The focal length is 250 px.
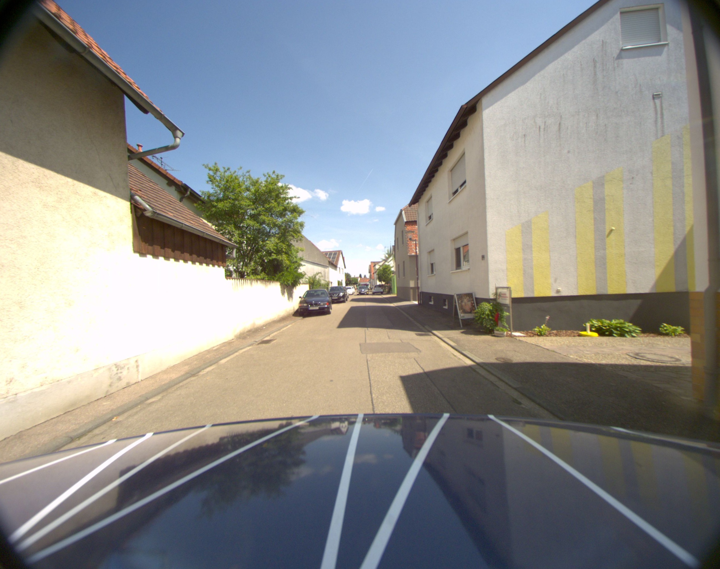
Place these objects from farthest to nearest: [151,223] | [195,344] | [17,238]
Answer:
[195,344] → [151,223] → [17,238]

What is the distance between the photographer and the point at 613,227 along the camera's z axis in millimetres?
7070

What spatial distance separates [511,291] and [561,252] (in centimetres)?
175

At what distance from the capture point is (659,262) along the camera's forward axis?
695 centimetres

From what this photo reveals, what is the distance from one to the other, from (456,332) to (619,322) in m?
4.34

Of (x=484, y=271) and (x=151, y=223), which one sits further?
(x=484, y=271)

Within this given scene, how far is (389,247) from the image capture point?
44.4m

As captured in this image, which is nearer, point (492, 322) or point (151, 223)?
point (151, 223)

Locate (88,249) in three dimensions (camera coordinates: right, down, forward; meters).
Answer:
(-4.00, -0.56, 3.70)

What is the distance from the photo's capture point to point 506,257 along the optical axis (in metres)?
7.49

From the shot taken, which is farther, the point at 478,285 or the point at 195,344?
the point at 478,285

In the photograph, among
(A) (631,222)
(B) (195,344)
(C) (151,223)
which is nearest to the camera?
(C) (151,223)

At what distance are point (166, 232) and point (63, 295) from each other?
6.38ft

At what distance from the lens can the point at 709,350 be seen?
2.70 meters

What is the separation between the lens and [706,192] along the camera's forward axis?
2808mm

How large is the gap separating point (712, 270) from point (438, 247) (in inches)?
396

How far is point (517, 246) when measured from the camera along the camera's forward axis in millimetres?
7462

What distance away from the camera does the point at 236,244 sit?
13.0 metres

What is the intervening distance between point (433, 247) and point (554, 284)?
688 centimetres

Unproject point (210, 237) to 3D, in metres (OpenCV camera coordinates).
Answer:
(-4.26, -1.39, 7.11)

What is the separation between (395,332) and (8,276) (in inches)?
322

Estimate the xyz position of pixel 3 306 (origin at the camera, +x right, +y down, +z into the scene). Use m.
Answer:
(-3.98, 0.22, 2.81)

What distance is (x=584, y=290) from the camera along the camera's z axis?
7212 millimetres
